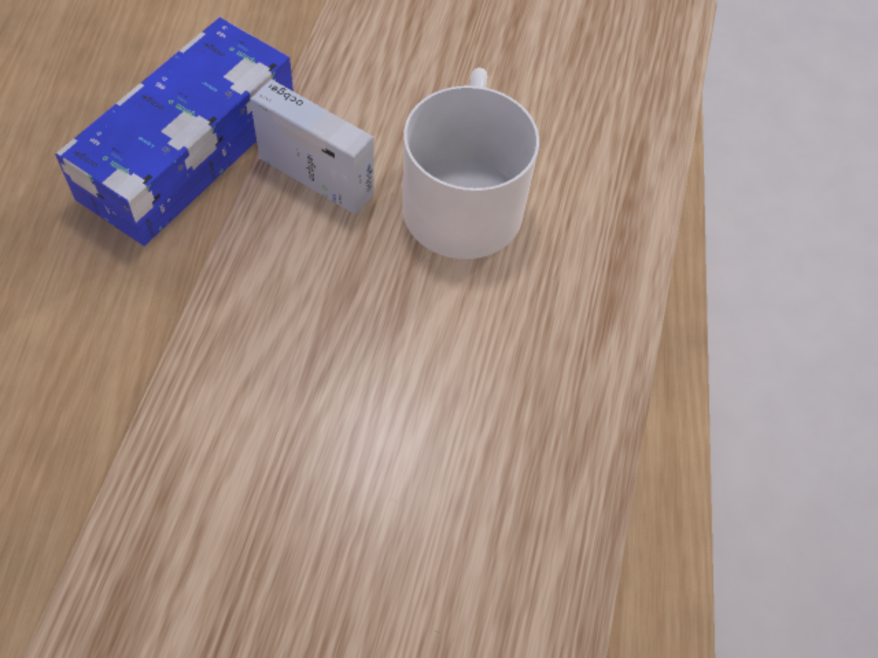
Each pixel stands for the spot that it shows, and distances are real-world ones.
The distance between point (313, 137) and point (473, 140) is 104 millimetres.
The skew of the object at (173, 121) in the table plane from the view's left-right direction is 55°.
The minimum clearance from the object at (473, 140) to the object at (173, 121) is 97 millimetres.
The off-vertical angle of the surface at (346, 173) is 0°.
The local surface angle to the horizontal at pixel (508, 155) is 89°.
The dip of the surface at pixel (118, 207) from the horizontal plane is 90°.
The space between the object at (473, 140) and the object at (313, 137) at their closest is 18 millimetres.
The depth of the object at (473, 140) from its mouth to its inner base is 64 millimetres.
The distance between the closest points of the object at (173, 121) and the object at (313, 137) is 10 millimetres.
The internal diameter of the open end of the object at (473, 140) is 73 millimetres.
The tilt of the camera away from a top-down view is 30°.
